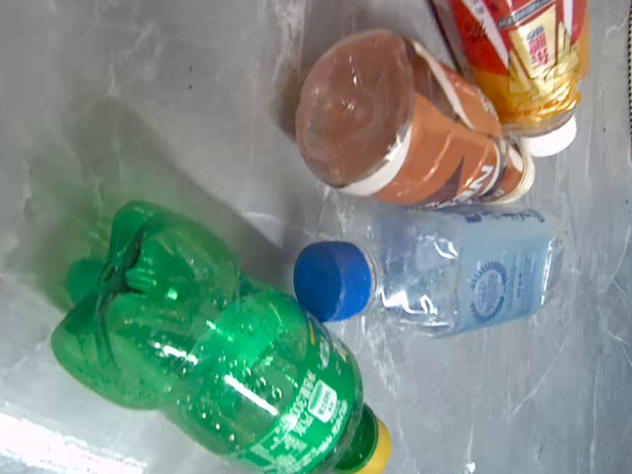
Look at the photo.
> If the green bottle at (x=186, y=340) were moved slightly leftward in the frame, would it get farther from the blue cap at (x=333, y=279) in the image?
Yes.
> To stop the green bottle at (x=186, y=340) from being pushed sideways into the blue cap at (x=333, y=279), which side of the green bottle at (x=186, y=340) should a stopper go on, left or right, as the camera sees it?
Right.
